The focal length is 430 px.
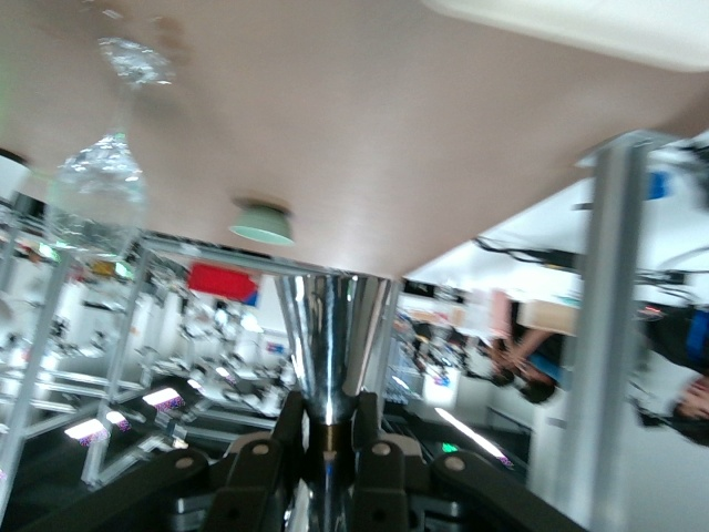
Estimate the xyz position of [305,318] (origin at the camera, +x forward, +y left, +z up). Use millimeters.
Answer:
(130, 16, -14)

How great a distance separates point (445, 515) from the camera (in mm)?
106

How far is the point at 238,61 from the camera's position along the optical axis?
0.39 m

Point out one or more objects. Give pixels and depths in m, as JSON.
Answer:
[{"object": "steel cup", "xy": [331, 338], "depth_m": 0.129}]

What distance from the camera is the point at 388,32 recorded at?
0.32m

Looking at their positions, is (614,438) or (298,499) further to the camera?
(614,438)

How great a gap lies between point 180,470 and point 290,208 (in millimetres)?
811

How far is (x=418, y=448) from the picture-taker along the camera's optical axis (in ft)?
0.40

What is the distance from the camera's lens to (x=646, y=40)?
28.0 cm

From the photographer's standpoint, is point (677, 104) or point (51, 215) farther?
point (51, 215)

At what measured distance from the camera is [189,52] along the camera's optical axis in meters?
0.39

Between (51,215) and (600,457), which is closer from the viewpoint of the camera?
(600,457)

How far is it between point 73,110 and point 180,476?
2.090ft

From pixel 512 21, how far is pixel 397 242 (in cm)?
73.1

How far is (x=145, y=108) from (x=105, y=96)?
4.5 cm

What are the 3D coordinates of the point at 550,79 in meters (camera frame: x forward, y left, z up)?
(0.336, -0.152, 0.151)

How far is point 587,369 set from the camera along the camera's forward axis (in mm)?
366

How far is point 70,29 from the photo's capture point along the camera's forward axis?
1.274 feet
